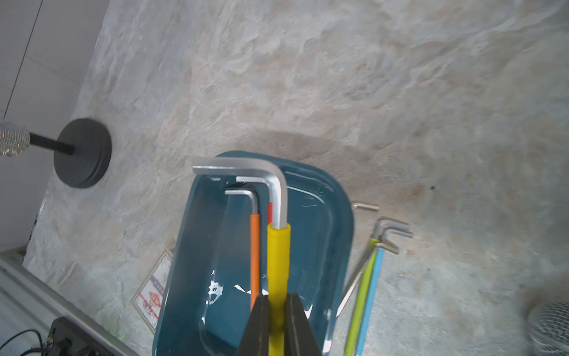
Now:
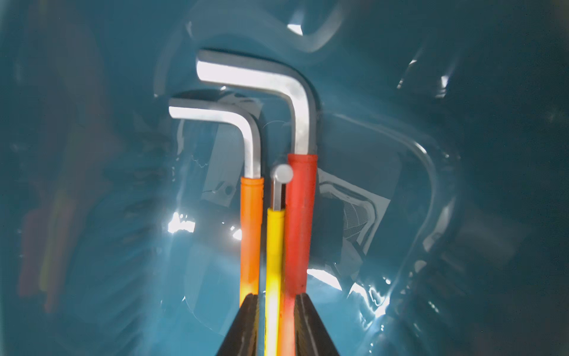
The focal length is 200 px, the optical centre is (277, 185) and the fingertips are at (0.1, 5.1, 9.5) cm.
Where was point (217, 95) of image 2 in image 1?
[242, 184]
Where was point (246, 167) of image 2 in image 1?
[252, 210]
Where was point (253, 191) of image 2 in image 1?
[255, 219]
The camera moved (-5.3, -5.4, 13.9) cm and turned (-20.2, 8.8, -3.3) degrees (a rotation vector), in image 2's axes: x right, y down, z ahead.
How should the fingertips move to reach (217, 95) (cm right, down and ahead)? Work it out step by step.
Same point in image 1: (242, 184)
Lens distortion: small
With the camera's turn undone = (242, 184) rotated by (20.2, -8.8, 3.3) degrees = (207, 105)
Disparity in x = 207 − 217 = -10 px
Pixels from centre = 207 − 277 = -70 px
Depth = (focal length × move right − pixels from centre × move ahead) ÷ disparity = (200 × (-5.3) − (-70) × 13.9) ÷ (-10) = (-1060 − (-973)) ÷ (-10) = -87 ÷ (-10) = 8.7 cm
Right of the camera ≈ -2.6 cm
Down from the camera ≈ -3.7 cm
From the fingertips = (right, down, depth) − fingertips = (-2.6, -3.7, 8.7) − (0.1, 5.1, 9.5) = (-2.7, -8.8, -0.8) cm
If I closed now, would that point be between the fingertips? no
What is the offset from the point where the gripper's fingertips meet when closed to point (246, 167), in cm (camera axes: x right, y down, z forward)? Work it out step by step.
Same point in image 1: (252, 210)
Lens distortion: small, but non-square pixels can throw off triangulation
Estimated depth ≈ 9.3 cm
Right of the camera = (x − centre x) × depth ÷ focal length = (246 − 277) × 9.3 ÷ 200 = -1.4 cm
Down from the camera = (y − centre y) × depth ÷ focal length = (167 − 185) × 9.3 ÷ 200 = -0.8 cm
From the fingertips = (right, down, depth) − fingertips = (-1.4, -0.8, 9.3) − (0.1, 5.1, 9.5) = (-1.5, -5.9, -0.2) cm
If I closed now, would that point be between the fingertips? no
